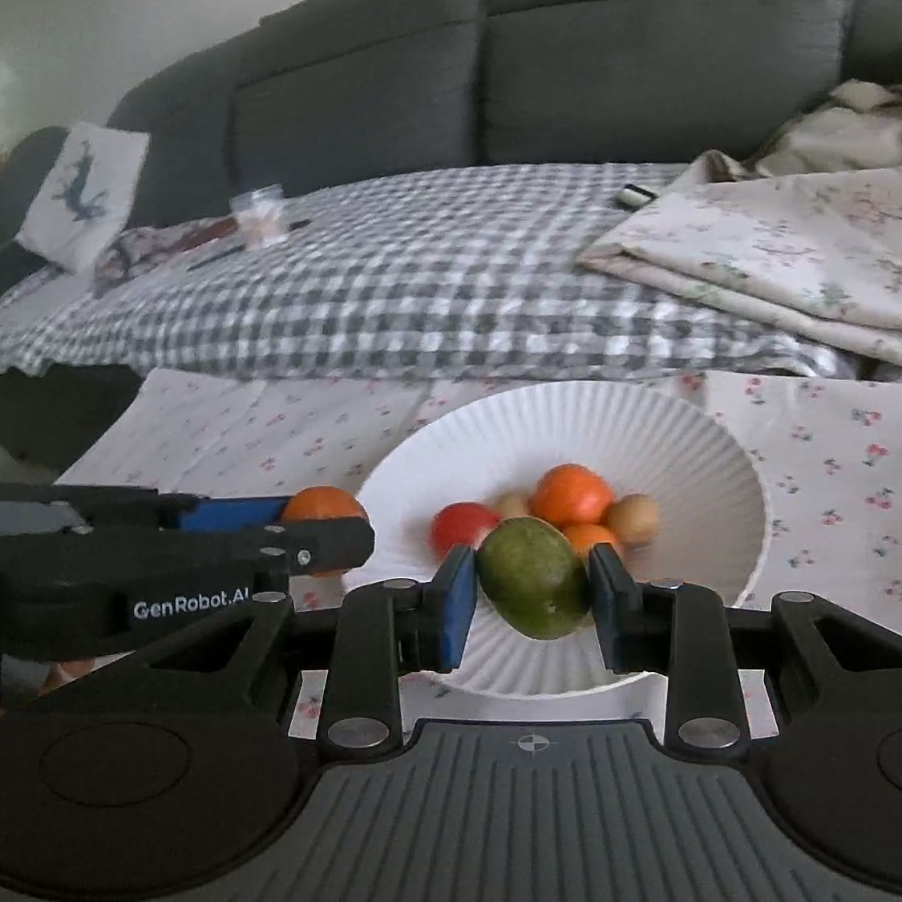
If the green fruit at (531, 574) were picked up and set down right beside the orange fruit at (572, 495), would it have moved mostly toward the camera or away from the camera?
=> away from the camera
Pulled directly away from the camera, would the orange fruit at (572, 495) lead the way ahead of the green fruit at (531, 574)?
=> yes
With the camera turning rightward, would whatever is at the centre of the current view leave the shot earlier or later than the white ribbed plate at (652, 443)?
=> earlier
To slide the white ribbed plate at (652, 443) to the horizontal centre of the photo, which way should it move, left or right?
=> left
